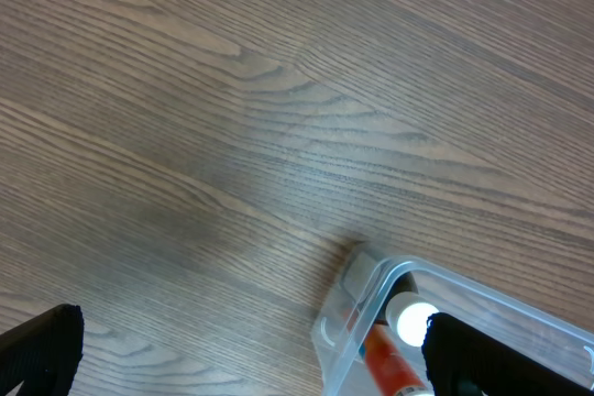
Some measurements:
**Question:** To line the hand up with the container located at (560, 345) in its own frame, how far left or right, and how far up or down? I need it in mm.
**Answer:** It's 312 mm to the right and 219 mm down.

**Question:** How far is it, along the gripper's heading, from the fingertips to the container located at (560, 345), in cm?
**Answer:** About 18.7 cm, forward only.

